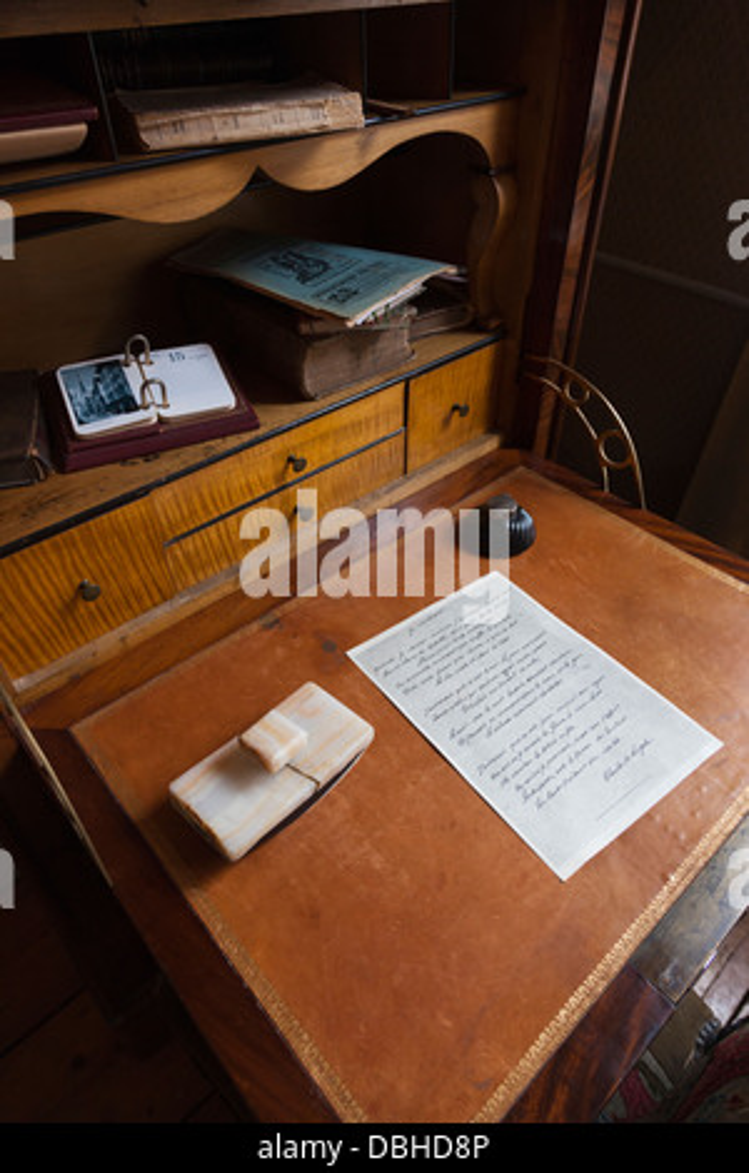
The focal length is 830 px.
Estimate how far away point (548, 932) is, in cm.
60.7
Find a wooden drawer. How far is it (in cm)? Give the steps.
Position in the image: (278, 462)
Endpoints: (161, 517), (403, 403)
Apparent span = √((403 − 161)² + (517 − 403)²) = 268 px
True span ≈ 26.7 cm
Distance from the camera = focal length × true span / apparent span = 830 × 26.7 / 268 = 82.7 cm
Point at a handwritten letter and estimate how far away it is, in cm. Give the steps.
Position in the image: (535, 717)
Endpoints: (398, 625), (655, 802)
Apparent span = √((655 − 398)² + (802 − 625)²) = 312 px
True span ≈ 27.6 cm
Distance from the camera = focal length × true span / apparent span = 830 × 27.6 / 312 = 73.4 cm
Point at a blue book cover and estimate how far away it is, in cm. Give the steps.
Position in the image: (313, 273)
Endpoints: (176, 255), (455, 270)
Apparent span = √((455 − 176)² + (270 − 255)²) = 279 px
True span ≈ 27.8 cm
Distance from the camera = focal length × true span / apparent span = 830 × 27.8 / 279 = 82.7 cm
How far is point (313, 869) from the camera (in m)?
0.64
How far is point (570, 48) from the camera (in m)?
0.80
